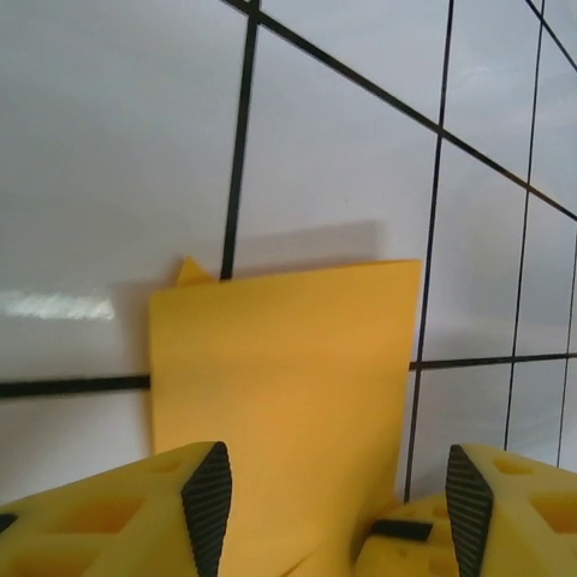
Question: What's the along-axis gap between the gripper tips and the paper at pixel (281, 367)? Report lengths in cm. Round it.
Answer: 5 cm from the fingertips.

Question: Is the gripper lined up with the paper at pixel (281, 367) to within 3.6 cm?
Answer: yes

